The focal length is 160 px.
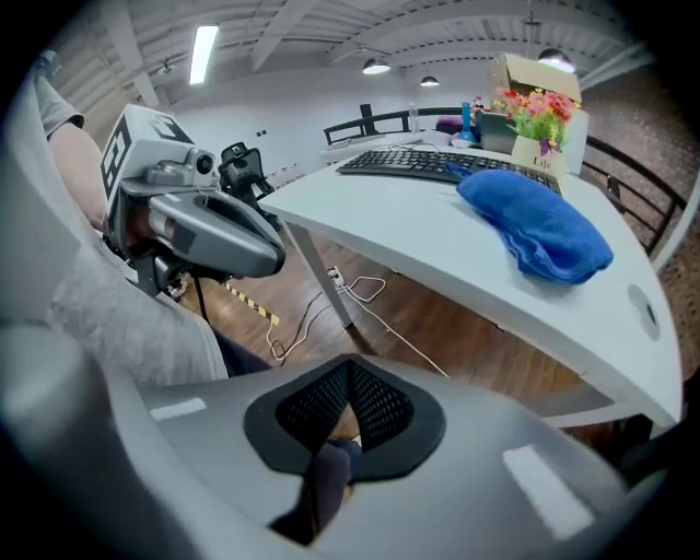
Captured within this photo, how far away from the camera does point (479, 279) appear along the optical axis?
10.0cm

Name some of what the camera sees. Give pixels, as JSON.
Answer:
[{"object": "cloth", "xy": [538, 226]}]

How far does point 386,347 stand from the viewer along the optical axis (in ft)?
2.576

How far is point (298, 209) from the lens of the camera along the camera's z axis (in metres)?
0.263

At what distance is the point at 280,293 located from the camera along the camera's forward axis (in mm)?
1216

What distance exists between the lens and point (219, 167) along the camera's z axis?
126.5cm

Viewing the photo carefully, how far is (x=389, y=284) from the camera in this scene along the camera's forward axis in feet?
3.404

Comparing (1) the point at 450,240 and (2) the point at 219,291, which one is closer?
(1) the point at 450,240

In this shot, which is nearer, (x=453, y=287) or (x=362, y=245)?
(x=453, y=287)

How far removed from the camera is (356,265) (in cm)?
123.3

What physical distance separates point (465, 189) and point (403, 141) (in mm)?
847

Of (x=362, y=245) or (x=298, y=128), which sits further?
(x=298, y=128)

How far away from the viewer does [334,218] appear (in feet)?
0.672

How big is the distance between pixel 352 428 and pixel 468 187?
89.4 centimetres

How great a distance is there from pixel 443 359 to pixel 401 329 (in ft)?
0.830

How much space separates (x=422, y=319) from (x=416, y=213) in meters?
0.791

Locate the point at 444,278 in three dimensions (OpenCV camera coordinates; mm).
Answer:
(70, 2, 115)

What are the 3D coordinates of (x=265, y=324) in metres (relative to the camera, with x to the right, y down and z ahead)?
(-0.598, 0.340, 1.050)
